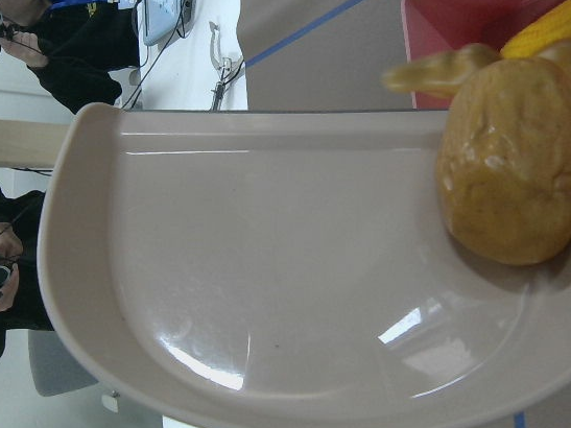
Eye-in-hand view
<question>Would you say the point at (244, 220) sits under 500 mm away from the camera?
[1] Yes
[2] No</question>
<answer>[1] Yes</answer>
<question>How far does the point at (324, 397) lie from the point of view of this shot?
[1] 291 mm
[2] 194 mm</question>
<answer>[2] 194 mm</answer>
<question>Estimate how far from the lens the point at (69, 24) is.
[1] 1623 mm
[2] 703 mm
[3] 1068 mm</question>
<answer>[1] 1623 mm</answer>
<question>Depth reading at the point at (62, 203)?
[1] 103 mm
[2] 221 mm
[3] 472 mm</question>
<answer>[2] 221 mm</answer>
